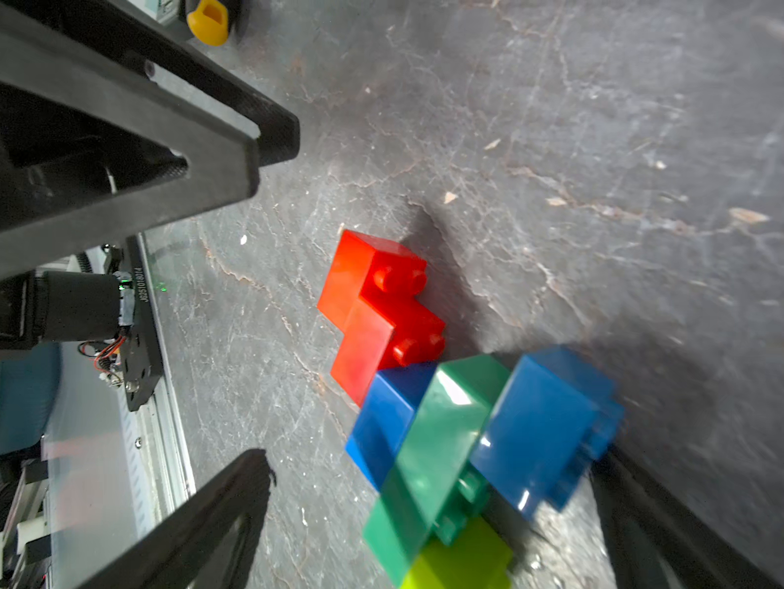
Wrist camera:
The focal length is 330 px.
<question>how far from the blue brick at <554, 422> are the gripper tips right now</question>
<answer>1.6 inches</answer>
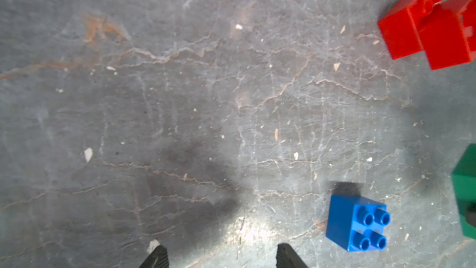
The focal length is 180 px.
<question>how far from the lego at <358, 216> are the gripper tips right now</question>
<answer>3.9 inches</answer>
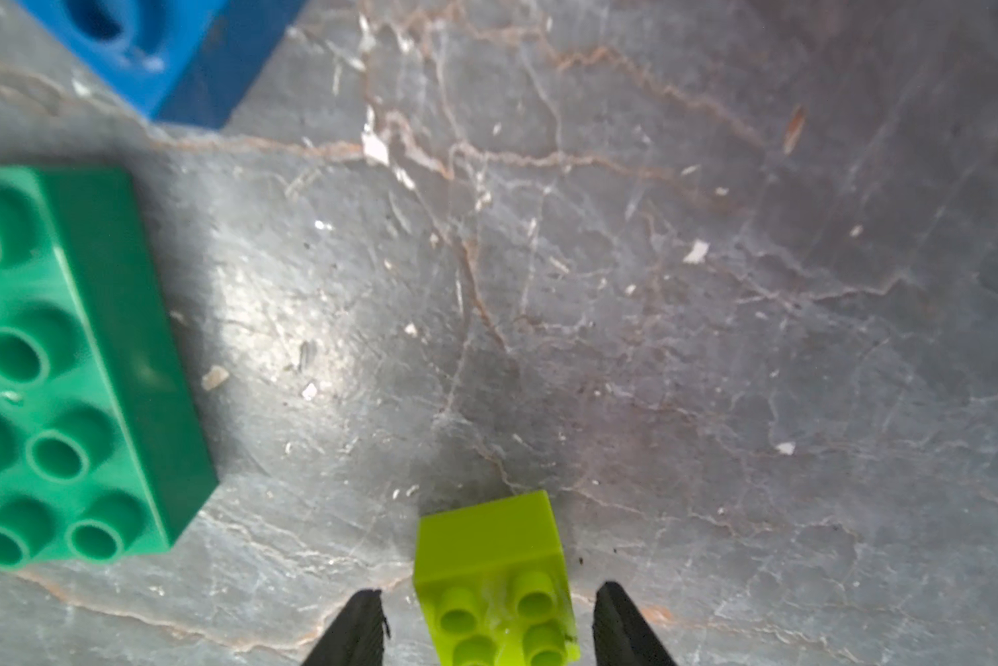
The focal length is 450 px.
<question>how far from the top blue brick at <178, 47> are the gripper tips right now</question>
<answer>4.1 inches</answer>
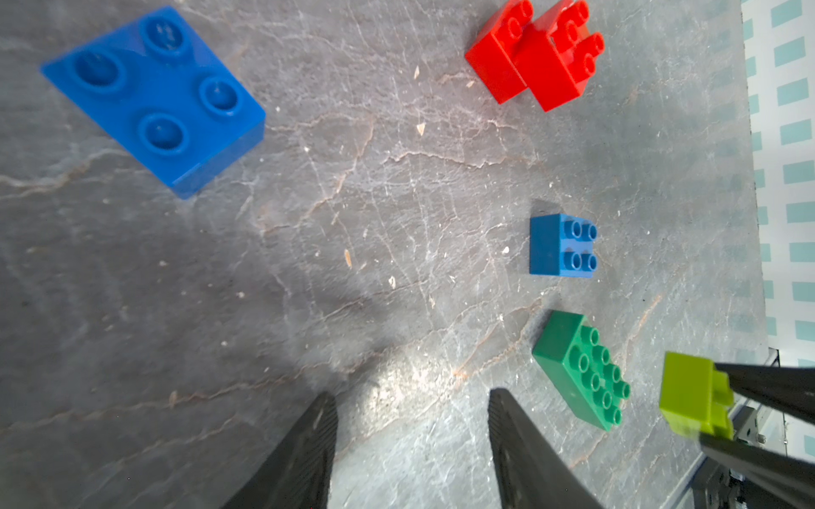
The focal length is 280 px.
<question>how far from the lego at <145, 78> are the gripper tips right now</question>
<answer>4.4 inches</answer>
